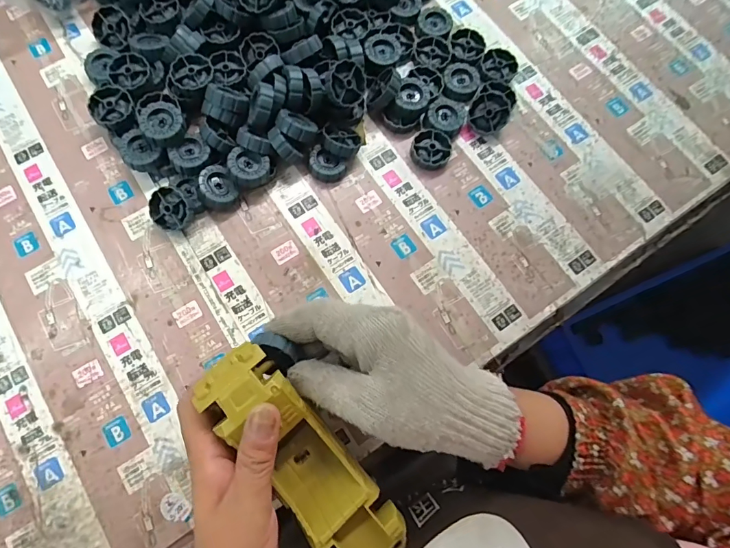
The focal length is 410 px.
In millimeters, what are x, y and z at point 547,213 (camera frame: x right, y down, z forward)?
(175, -58, 426)

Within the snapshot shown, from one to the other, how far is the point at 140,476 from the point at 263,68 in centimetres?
36.7

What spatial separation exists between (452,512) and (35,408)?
0.339 meters

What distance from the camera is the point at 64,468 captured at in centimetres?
30.9

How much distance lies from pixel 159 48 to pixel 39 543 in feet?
1.449

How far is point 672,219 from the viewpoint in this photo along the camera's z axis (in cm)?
43.7

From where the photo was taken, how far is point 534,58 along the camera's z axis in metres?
0.480

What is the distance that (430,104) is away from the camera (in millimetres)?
428

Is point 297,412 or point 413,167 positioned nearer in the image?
point 297,412

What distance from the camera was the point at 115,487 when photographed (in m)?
0.311

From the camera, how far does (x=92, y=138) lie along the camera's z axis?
378mm

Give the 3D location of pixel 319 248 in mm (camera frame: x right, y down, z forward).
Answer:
(-44, -23, 384)

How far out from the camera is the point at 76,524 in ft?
0.992

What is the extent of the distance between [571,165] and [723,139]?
155mm

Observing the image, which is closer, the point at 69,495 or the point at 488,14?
the point at 69,495

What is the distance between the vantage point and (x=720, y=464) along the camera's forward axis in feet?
0.903

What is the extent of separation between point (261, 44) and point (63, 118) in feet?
0.687

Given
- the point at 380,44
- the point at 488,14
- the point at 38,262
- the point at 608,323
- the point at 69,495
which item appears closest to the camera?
the point at 69,495

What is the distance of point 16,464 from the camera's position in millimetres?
305

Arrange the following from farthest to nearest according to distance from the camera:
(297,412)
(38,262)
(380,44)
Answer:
(380,44) > (38,262) > (297,412)

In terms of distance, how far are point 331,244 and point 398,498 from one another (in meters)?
0.224

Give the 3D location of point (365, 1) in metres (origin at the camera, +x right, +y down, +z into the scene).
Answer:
(-0.002, -0.291, 0.446)
